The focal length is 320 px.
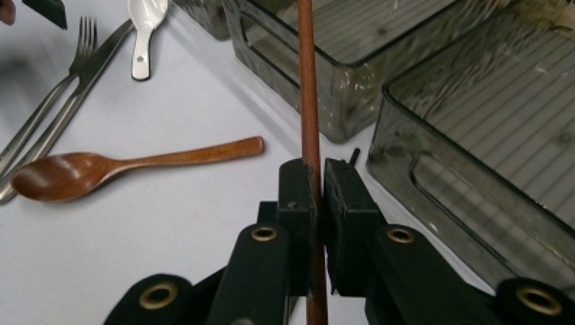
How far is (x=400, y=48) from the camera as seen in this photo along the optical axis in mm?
193

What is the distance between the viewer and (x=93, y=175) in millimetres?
226

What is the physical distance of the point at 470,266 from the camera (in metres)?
0.183

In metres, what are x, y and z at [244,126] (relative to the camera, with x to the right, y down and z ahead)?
(-0.035, -0.030, 0.256)

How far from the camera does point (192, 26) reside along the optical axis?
342 mm

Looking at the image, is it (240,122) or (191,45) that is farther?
(191,45)

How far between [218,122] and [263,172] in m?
0.065

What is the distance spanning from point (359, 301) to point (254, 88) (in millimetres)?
189

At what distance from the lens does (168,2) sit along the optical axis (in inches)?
14.39

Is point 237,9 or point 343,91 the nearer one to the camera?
point 343,91

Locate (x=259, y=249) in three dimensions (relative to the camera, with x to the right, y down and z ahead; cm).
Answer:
(-0.6, 1.7, 6.3)

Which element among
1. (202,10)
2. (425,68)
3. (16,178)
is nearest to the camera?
(425,68)

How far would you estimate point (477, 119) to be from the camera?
242 millimetres

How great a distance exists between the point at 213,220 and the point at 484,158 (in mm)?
196

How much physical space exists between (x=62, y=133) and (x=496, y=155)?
0.348 metres

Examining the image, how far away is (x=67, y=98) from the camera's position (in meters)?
0.290

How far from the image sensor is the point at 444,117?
245mm

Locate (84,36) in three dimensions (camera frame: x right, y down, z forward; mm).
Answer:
(-215, -133, 325)

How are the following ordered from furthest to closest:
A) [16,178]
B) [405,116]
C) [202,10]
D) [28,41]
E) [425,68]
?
[28,41] > [202,10] > [16,178] > [425,68] > [405,116]

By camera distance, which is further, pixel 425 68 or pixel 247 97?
pixel 247 97

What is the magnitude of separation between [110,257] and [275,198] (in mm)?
116

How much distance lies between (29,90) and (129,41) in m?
0.107

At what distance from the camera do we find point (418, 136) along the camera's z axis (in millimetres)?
159
